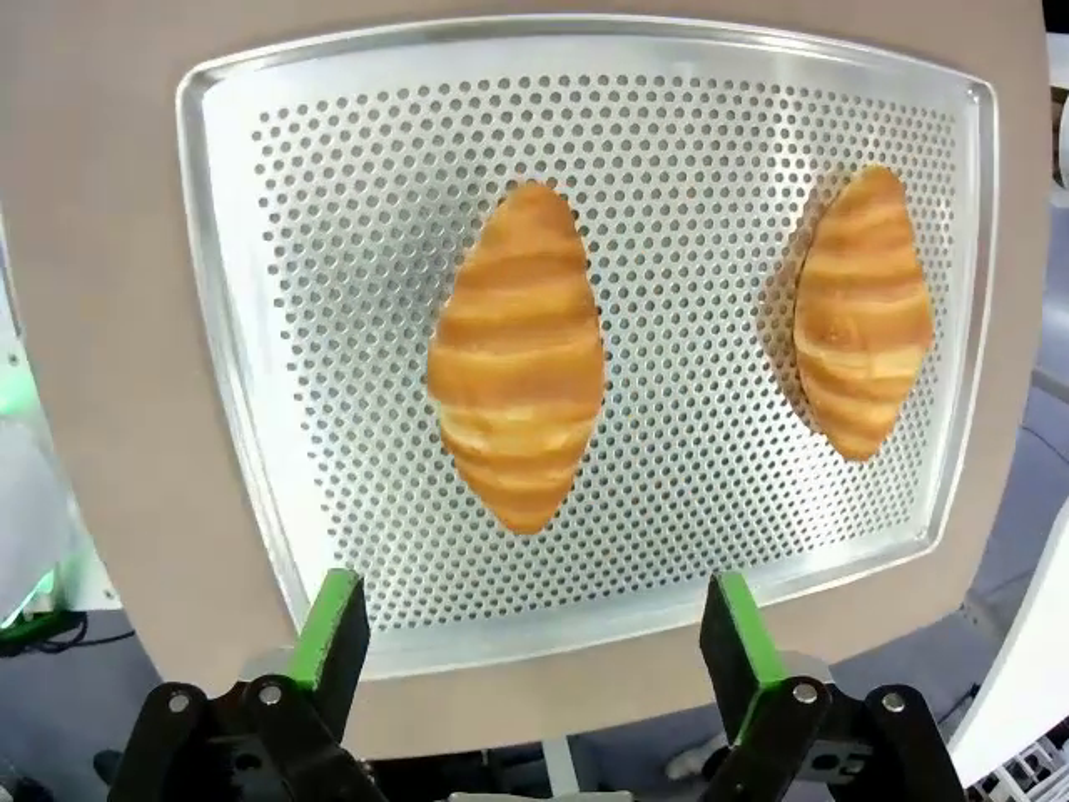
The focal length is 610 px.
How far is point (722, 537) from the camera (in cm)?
31.9
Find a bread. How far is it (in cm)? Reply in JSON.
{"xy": [513, 358], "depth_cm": 21.6}
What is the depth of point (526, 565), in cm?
30.4
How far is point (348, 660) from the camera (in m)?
0.116
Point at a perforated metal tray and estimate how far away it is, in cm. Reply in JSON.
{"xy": [351, 157], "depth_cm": 21.8}
